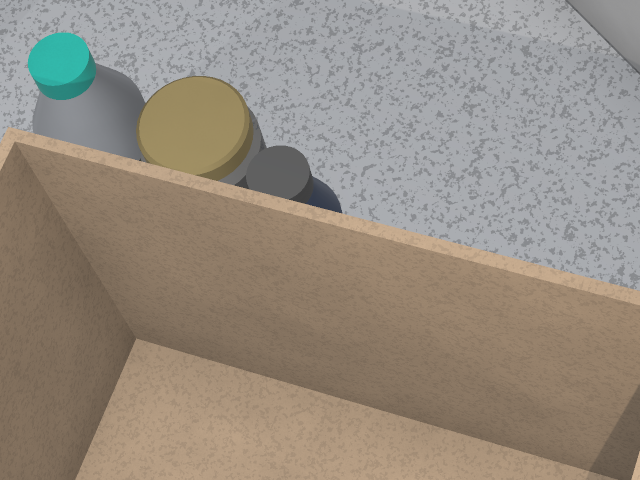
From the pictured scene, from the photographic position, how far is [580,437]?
0.781 meters

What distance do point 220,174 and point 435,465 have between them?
19.0 centimetres

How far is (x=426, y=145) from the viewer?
0.923m

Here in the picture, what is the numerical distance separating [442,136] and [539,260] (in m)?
0.096

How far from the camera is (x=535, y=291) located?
647mm

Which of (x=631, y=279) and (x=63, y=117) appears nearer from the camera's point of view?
(x=63, y=117)

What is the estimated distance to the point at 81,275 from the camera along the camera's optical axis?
31.52 inches

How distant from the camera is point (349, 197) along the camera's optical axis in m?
0.915

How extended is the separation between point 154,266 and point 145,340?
0.119 m

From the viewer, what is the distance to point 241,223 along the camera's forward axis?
0.692 m

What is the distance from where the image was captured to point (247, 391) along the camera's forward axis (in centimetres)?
86.8

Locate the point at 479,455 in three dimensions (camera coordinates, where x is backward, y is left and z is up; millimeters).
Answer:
(-834, -82, -110)

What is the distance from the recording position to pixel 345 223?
0.659 meters

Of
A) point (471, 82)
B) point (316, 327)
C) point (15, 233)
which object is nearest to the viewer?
point (15, 233)

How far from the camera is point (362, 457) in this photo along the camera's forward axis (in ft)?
2.763

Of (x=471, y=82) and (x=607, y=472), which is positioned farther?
(x=471, y=82)

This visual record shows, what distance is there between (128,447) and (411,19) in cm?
30.3

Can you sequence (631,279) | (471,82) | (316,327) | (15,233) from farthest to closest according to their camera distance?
(471,82)
(631,279)
(316,327)
(15,233)

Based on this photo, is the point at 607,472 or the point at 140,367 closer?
the point at 607,472

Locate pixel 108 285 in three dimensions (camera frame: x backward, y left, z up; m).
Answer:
(-0.827, 0.107, -0.023)

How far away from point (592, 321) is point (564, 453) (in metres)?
0.173

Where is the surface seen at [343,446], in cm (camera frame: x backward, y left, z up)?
(-84.6, -1.2, -10.7)

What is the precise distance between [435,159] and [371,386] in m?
0.157
